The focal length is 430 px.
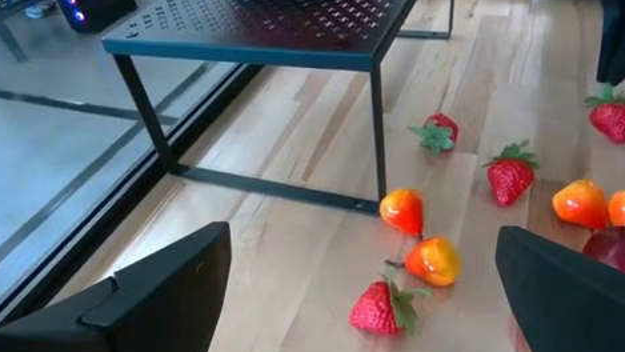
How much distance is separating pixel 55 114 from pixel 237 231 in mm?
2367

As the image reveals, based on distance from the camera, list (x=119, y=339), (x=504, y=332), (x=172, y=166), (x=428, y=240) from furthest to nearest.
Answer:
(x=172, y=166)
(x=428, y=240)
(x=504, y=332)
(x=119, y=339)

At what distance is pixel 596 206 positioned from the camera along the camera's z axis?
28.6cm

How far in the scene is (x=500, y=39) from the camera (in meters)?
0.514

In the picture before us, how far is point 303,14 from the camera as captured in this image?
0.311 m

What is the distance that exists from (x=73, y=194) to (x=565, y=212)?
1.856m

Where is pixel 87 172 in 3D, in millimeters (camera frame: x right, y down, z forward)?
(-951, -14, 1855)

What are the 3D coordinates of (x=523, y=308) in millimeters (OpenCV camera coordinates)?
(47, 29, 94)

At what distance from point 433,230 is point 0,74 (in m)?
3.304

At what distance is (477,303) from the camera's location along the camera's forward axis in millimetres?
269

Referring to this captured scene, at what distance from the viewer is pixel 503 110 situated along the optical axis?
1.352 feet

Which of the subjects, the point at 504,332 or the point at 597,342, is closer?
the point at 597,342

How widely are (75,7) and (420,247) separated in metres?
3.429

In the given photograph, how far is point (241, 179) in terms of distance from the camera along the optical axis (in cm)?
39.5

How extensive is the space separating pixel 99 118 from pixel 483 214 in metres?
2.242

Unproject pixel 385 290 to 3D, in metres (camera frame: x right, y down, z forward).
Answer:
(0.044, 0.068, 0.255)

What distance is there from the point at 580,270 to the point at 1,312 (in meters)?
0.362

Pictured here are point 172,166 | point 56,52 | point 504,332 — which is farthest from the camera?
point 56,52

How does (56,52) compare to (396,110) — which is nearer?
(396,110)

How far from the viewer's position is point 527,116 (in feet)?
1.310

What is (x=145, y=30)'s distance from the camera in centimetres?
33.5

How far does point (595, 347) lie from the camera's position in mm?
72

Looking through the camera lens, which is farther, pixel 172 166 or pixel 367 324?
pixel 172 166
